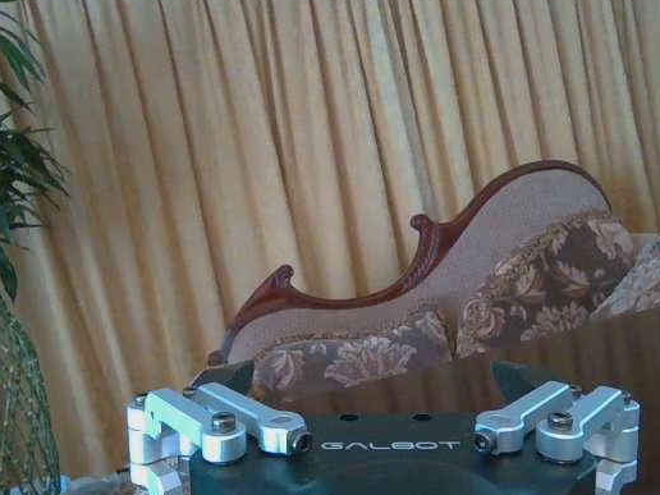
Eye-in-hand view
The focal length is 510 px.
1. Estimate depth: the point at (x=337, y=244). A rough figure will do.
The point at (x=337, y=244) is at a depth of 2.5 m.
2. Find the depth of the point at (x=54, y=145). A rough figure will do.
From the lens, the point at (x=54, y=145) is about 2.3 m away.
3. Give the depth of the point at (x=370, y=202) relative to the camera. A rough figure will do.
In this image, the depth of the point at (x=370, y=202) is roughly 2.5 m.
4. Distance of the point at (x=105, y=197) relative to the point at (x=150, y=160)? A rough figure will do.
The estimated distance from the point at (x=105, y=197) to the point at (x=150, y=160) is 0.3 m.
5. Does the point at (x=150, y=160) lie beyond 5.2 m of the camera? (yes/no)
No.
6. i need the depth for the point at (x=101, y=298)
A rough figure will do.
The distance between the camera and the point at (x=101, y=298) comes out to 2.3 m.
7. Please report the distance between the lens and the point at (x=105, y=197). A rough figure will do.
Measured from the camera, the point at (x=105, y=197) is 2.3 m away.
